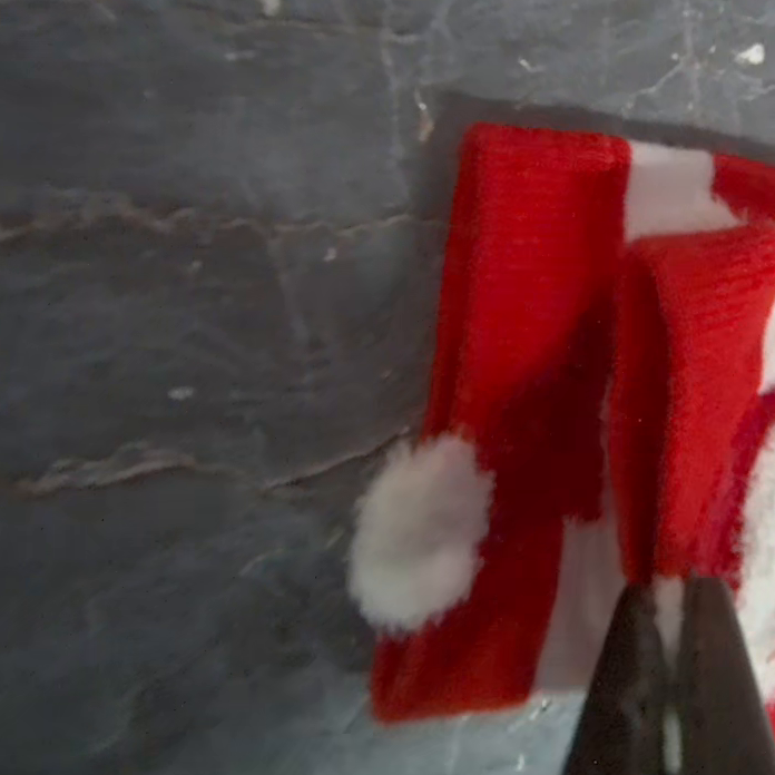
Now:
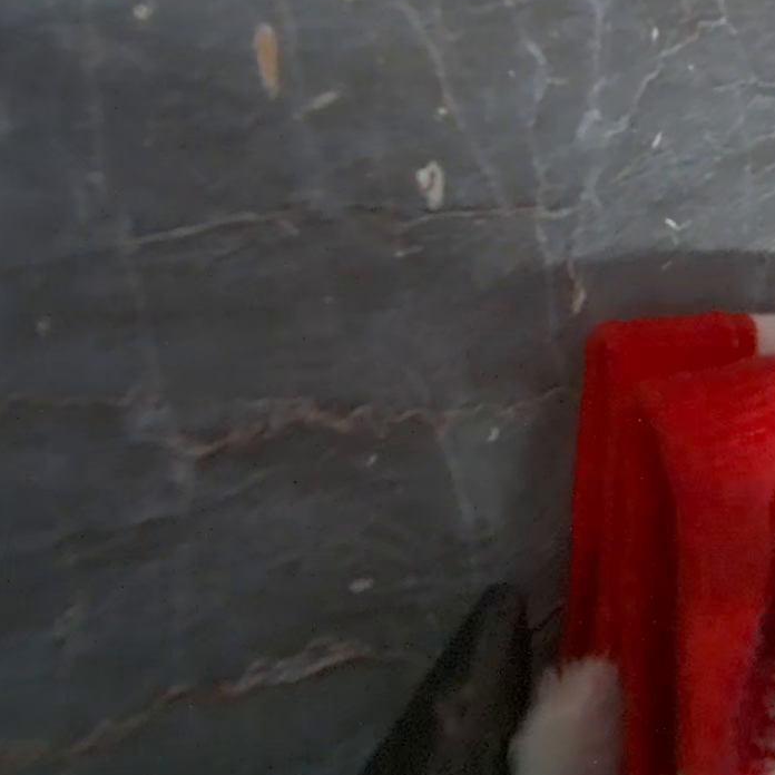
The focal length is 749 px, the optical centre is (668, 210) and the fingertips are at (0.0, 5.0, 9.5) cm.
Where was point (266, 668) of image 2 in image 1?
[72, 469]
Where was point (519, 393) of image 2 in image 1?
[359, 216]
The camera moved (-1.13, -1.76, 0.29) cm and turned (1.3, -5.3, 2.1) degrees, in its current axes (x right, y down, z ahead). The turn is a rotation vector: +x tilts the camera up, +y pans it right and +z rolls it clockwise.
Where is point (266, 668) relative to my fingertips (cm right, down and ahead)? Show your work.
Match in image 1: (72, 469)
Lens distortion: small
Without the rotation = (72, 469) rotated by (-1.3, 5.3, -2.1) degrees = (183, 490)
Parallax in y = 490 - 668 = -178 px
Pixels from centre = 490 - 210 = 280 px
Depth = (focal length * move down - pixels from centre * move ahead) / parallax = (749 * (-1.76) - 280 * 0.29) / (-178) = (-1318.24 - 81.2) / (-178) = -1399.44 / (-178) = 7.9 cm
Right of the camera: about -4.2 cm
Down from the camera: about 4.5 cm
From the fingertips = (right, down, depth) - fingertips = (-4.2, 4.5, 7.9) - (0.0, 5.0, 9.5) = (-4.2, -0.5, -1.6) cm
Between the fingers? maybe
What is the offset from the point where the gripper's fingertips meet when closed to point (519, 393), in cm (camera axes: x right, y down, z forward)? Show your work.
Match in image 1: (359, 216)
Lens distortion: small
Without the rotation = (359, 216) rotated by (-1.3, 5.3, -2.1) degrees = (438, 242)
Parallax in y = 242 - 393 = -151 px
Pixels from centre = 242 - 210 = 32 px
Depth = (focal length * move down - pixels from centre * move ahead) / parallax = (749 * (-1.76) - 32 * 0.29) / (-151) = (-1318.24 - 9.28) / (-151) = -1327.52 / (-151) = 8.8 cm
Right of the camera: about -1.8 cm
Down from the camera: about 2.0 cm
From the fingertips = (right, down, depth) - fingertips = (-1.8, 2.0, 8.8) - (0.0, 5.0, 9.5) = (-1.8, -3.0, -0.7) cm
Between the fingers? no
